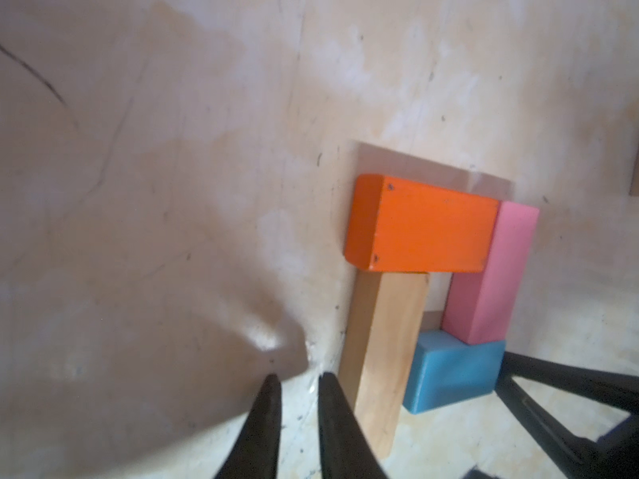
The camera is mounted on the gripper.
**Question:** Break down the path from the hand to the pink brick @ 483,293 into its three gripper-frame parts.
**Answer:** right 8.0 cm, up 1.5 cm, forward 3.1 cm

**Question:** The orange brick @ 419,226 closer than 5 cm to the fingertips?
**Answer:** nope

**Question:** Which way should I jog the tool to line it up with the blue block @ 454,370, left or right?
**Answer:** right

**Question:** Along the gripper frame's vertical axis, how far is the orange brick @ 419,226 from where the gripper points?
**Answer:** up 4.9 cm

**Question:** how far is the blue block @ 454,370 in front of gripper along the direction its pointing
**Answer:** 1.9 cm

